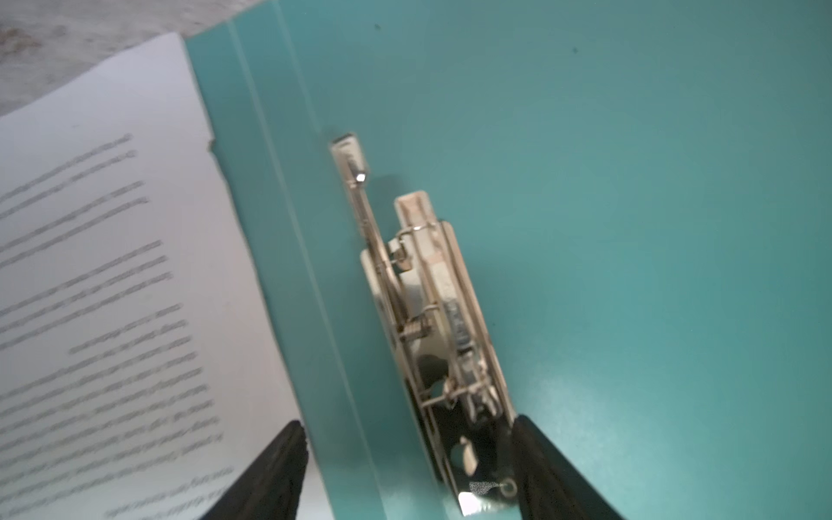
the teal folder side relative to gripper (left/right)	right
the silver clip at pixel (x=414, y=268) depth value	10.4 centimetres
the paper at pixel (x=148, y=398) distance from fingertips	10.9 centimetres
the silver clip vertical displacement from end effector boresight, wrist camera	4.1 centimetres up
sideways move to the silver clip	0.4 centimetres to the right
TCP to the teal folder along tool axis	5.1 centimetres
